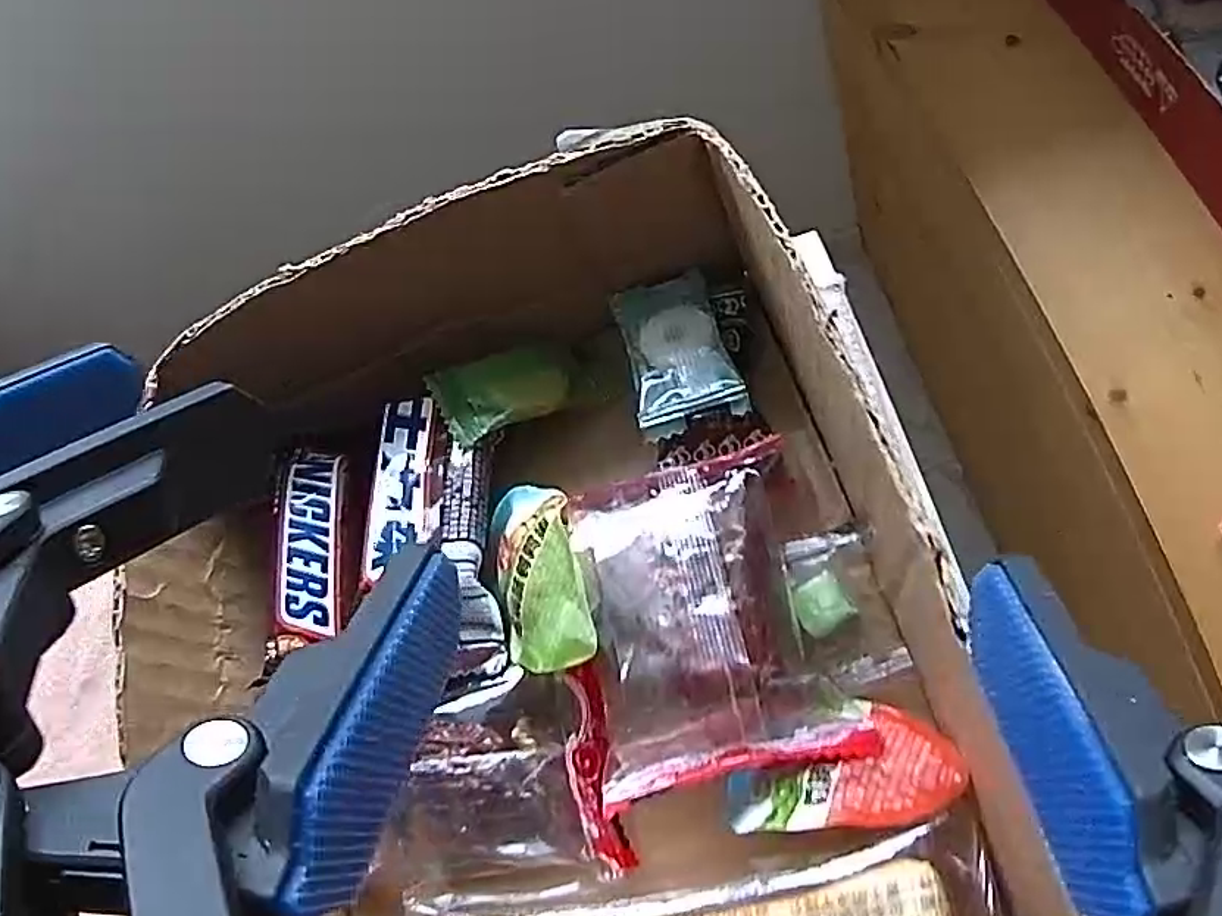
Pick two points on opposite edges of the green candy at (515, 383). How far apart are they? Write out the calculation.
Actual span ~ 3.8 cm
Endpoints: (441, 415), (575, 358)
Span in pixels = sqrt((575 - 441)**2 + (415 - 358)**2) = 146 px
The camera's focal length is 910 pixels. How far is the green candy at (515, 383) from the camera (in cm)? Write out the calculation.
Distance = focal length * actual span / span in pixels = 910 * 3.8 / 146 = 23.7 cm
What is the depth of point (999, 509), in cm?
72.7
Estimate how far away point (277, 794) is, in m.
0.07
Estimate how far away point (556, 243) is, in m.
0.22
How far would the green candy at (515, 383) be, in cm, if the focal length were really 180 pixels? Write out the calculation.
Distance = focal length * actual span / span in pixels = 180 * 3.8 / 146 = 4.7 cm
